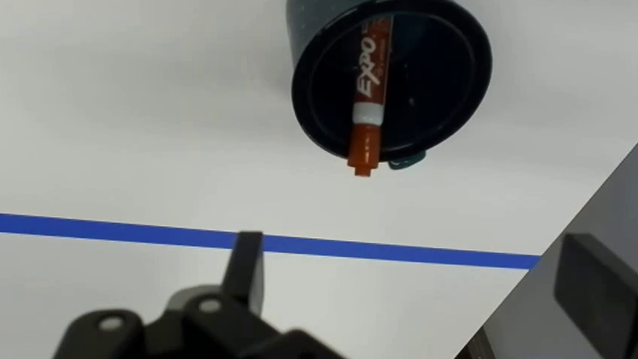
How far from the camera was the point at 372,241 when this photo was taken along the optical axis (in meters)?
0.518

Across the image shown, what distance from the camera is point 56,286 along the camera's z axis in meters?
0.504

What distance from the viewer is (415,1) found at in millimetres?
259

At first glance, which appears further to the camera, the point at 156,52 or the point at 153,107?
the point at 153,107

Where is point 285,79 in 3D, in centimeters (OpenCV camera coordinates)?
(-2.3, -6.9, 38.1)

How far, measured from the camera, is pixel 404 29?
0.349m

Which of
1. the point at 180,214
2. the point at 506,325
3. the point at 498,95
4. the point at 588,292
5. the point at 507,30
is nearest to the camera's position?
the point at 588,292

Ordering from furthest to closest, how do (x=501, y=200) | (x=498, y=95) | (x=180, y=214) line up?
(x=501, y=200) > (x=180, y=214) > (x=498, y=95)

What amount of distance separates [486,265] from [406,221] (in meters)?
0.123

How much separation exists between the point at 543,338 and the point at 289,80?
1347mm

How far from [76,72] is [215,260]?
218 mm

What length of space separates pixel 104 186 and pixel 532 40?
0.334 m

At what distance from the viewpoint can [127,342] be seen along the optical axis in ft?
0.331

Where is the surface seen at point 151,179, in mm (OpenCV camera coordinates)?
(-132, 0, 428)

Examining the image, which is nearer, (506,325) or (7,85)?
(7,85)

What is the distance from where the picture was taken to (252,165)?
432 millimetres

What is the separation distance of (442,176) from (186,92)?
0.734 ft

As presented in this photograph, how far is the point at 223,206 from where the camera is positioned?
1.508 ft

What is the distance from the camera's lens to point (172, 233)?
0.475 meters

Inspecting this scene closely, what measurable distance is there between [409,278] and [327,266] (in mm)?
92

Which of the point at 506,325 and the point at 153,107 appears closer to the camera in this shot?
the point at 153,107

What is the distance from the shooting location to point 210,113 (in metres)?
0.392

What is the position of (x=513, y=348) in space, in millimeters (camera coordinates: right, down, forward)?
(558, 487, 1590)
